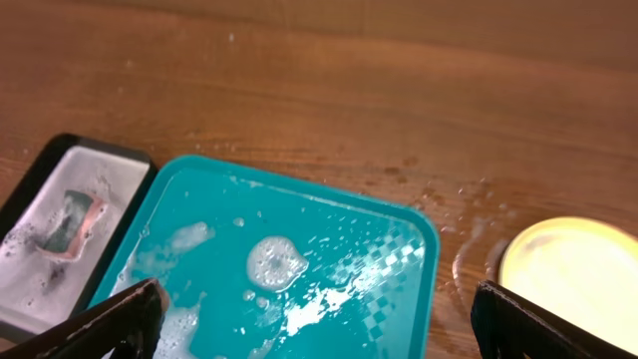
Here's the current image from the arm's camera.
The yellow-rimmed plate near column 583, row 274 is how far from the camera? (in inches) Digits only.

14.9

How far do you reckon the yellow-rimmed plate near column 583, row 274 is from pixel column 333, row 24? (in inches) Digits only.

20.9

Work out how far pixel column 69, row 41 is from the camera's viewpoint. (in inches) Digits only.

25.8

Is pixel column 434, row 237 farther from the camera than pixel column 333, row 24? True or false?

False

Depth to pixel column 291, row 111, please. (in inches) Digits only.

20.9

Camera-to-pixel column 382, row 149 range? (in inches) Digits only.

19.1

